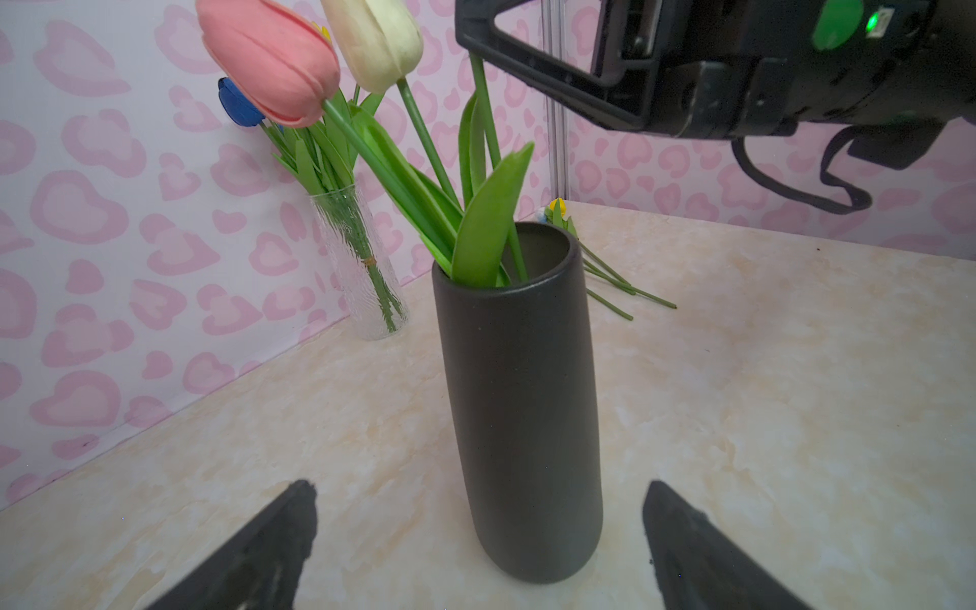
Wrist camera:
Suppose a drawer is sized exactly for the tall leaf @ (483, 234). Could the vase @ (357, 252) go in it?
no
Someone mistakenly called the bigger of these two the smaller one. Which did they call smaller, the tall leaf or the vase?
the vase
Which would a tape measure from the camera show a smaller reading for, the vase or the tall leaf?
the tall leaf
